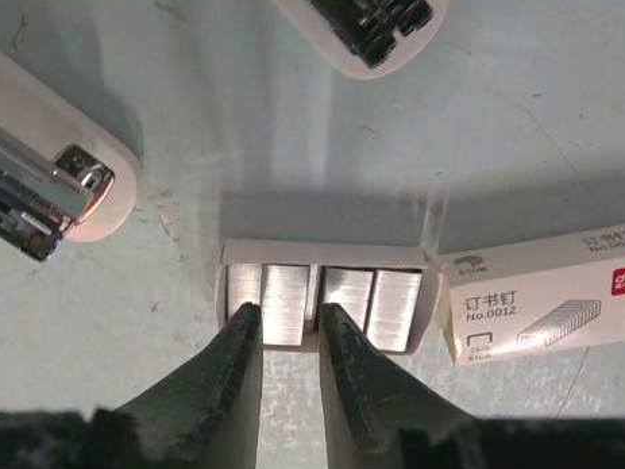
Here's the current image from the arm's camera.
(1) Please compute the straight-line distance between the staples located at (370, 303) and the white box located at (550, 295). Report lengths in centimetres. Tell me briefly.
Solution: approx 4.7 centimetres
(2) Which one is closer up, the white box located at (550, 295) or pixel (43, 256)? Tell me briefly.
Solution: Pixel (43, 256), I think.
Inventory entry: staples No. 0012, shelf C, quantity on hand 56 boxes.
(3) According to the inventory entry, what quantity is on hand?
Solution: 56 boxes
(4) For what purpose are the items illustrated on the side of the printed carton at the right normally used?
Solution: Fastening sheets of paper together
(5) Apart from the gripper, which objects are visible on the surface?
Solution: A printed box, an open box of staples, and two partly visible pale objects with metal parts
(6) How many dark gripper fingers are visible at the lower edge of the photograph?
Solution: Two
